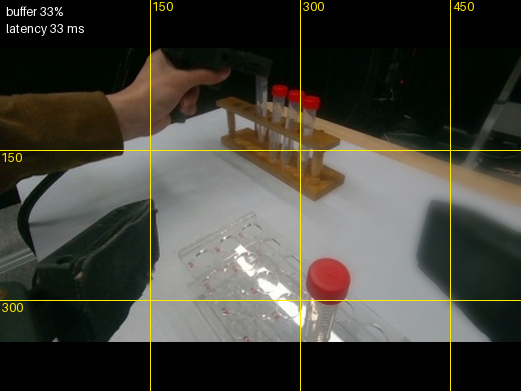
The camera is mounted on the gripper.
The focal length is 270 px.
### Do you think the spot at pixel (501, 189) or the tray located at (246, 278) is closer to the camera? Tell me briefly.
The nearer one is the tray located at (246, 278).

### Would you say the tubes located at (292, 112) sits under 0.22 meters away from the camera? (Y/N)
N

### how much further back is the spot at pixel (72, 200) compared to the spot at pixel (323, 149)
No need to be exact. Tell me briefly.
0.06 meters behind.

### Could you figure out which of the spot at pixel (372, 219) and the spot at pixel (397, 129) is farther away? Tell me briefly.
The spot at pixel (397, 129).

